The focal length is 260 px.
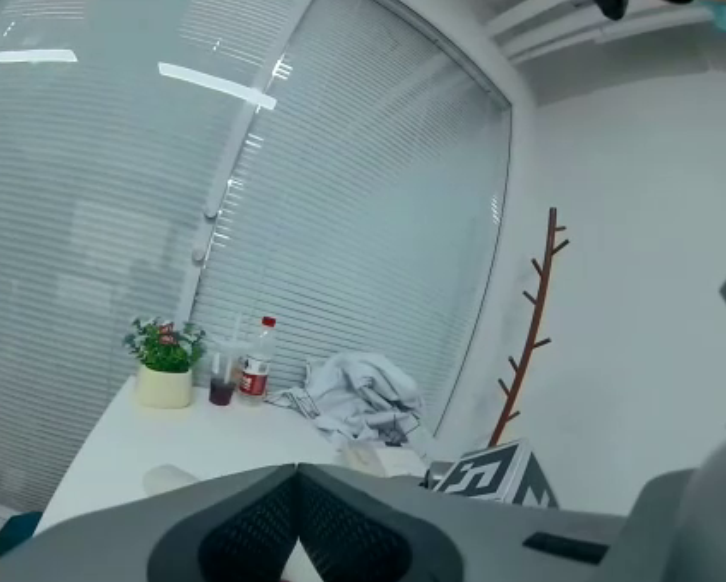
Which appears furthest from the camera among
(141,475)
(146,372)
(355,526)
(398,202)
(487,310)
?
(487,310)

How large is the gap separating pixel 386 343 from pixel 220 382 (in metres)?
0.559

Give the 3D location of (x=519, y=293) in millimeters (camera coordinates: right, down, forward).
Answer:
(778, -5, 1249)

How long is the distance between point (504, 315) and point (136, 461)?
1.448m

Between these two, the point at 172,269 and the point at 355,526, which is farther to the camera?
the point at 172,269

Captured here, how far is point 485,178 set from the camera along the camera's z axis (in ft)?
3.782

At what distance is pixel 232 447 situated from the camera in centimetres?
35.7

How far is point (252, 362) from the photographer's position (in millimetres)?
542

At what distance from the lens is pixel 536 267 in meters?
1.025

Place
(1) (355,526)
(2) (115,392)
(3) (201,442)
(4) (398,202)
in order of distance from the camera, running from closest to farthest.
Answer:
(1) (355,526), (3) (201,442), (2) (115,392), (4) (398,202)

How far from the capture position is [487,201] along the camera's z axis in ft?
3.810

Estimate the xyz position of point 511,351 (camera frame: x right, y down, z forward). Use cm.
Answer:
(73.0, 27.2, 120.4)

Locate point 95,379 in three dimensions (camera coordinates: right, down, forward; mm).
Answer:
(-649, 197, 394)

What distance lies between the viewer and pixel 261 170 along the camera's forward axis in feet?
2.042

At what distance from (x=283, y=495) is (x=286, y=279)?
64.0 cm

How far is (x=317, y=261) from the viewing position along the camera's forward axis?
0.725m

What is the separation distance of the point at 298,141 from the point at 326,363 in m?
0.632

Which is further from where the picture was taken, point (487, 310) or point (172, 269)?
point (487, 310)

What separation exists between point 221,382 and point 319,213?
1.708 feet

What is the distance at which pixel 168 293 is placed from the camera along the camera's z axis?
50.6 cm

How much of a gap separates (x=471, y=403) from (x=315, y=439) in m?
0.970

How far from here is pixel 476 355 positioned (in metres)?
1.165

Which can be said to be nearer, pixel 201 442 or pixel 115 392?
pixel 201 442
